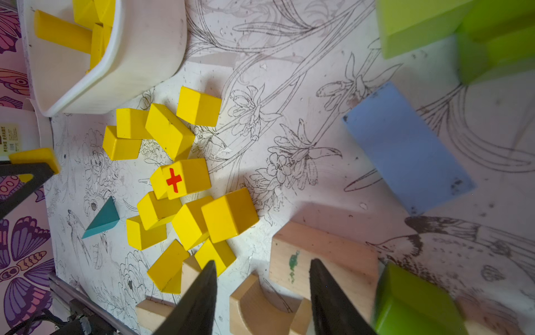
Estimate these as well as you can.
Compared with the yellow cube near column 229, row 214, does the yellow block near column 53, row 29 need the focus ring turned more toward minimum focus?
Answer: no
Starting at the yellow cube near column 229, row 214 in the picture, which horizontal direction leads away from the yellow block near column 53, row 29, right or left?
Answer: right
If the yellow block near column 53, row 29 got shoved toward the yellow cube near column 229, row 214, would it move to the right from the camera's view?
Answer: yes
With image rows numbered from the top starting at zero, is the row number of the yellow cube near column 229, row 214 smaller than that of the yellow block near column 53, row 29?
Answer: no
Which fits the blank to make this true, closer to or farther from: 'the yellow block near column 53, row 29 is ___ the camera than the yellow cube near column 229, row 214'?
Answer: farther from
